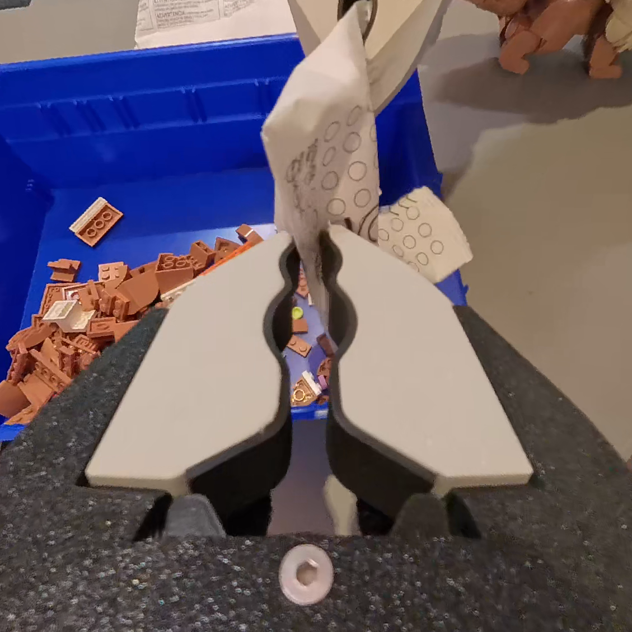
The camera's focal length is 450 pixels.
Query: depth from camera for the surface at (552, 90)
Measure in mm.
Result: Looks like 342 millimeters.
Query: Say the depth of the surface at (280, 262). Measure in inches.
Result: Its depth is about 4.3 inches.
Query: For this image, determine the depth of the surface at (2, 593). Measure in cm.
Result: That's 5.5 centimeters.
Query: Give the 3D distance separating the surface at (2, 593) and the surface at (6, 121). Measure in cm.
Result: Estimated: 32.3 centimeters.
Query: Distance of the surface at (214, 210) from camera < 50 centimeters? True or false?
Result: True.
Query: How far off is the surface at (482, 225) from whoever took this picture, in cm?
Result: About 30.8 centimeters.
